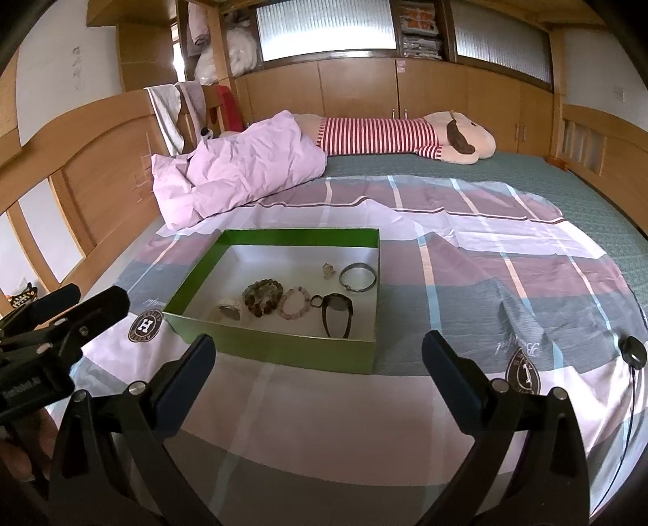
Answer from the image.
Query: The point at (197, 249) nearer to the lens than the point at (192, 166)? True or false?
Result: true
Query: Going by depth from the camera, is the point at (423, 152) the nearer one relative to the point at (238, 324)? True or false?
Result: false
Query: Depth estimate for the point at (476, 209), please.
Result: 534 mm
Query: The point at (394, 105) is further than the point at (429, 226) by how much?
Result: 546 mm
